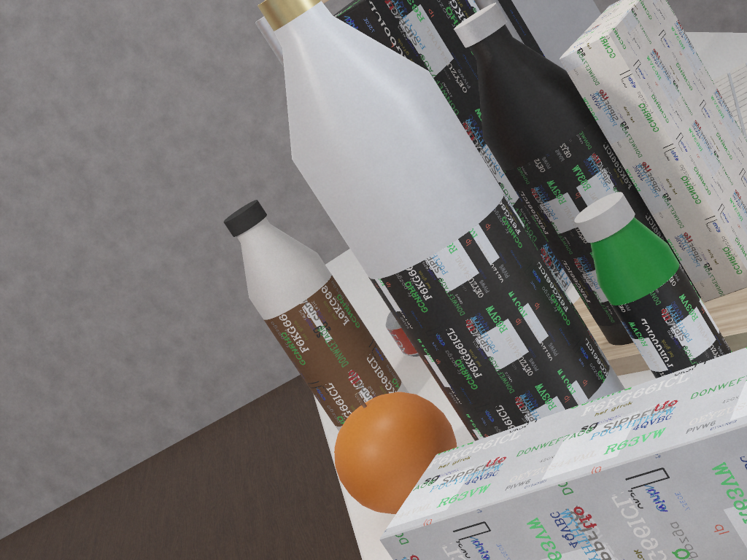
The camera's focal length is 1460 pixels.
<question>Can you tell how much farther the camera is from the spot at <268, 412> than from the spot at <461, 429>?</question>
<answer>3.46 metres</answer>
<question>From the camera's viewpoint, is the spot at <128, 362> closer in than the bottle at pixel <311, 316>? Yes or no?</question>
<answer>no</answer>
<question>From the camera, how far is the spot at <205, 109>?</question>
<answer>4.38 metres</answer>
